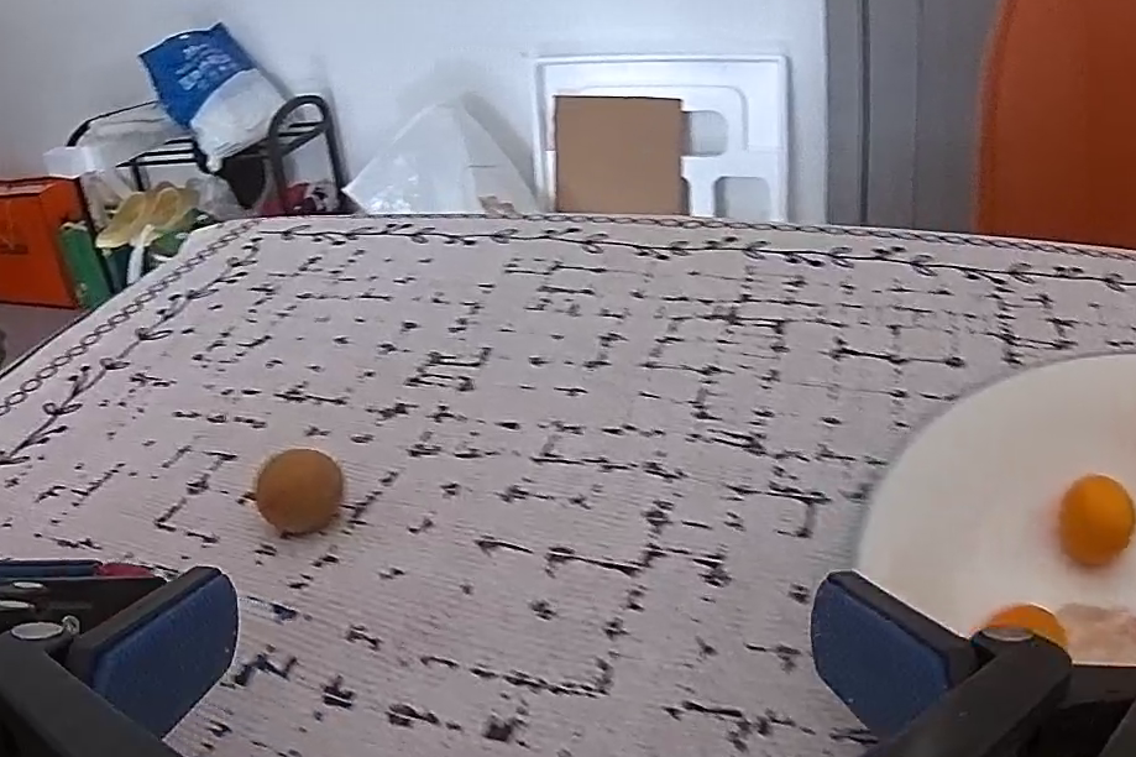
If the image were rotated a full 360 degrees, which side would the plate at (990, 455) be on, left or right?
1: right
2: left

1: right

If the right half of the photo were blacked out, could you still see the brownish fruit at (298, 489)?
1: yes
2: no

1: yes

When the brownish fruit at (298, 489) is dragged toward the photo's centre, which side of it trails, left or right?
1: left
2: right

1: left

